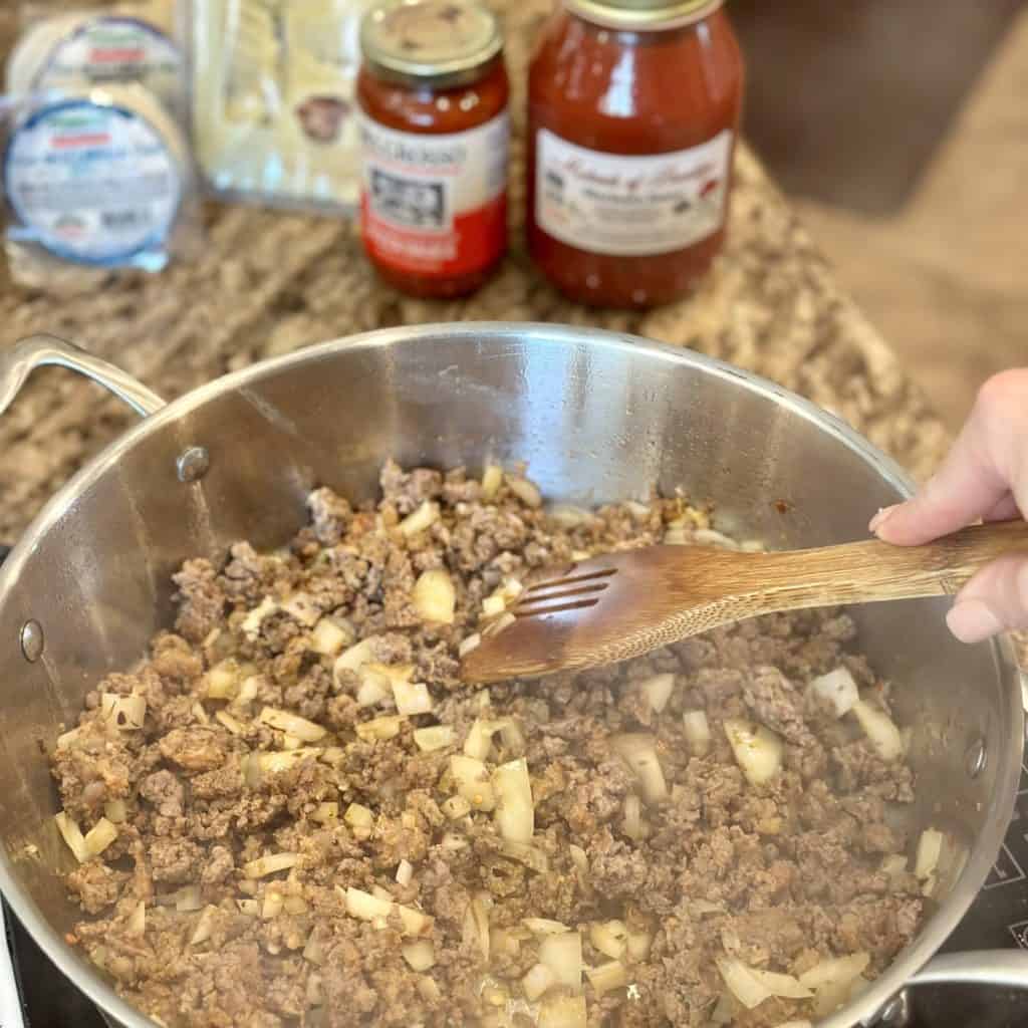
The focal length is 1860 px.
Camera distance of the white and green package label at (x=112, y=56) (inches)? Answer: 39.7 inches
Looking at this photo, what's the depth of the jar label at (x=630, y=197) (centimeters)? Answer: 90.8 centimeters
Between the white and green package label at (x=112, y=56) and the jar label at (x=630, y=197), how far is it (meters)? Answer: 0.307 meters
